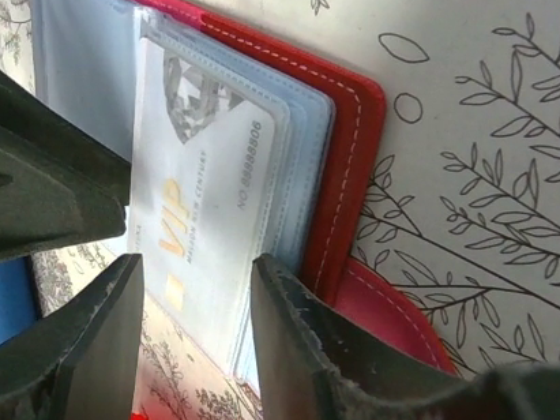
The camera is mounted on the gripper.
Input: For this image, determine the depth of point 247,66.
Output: It's 13.8 cm away.
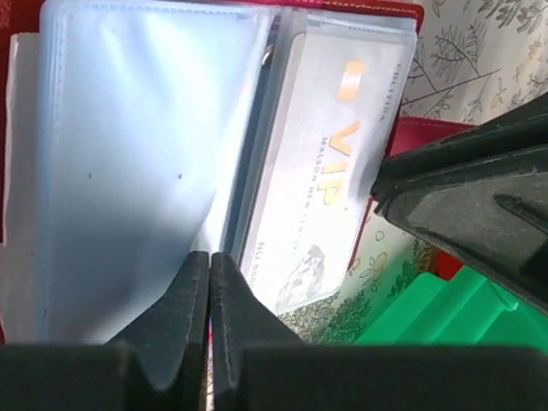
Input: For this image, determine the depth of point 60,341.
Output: It's 11.2 cm away.
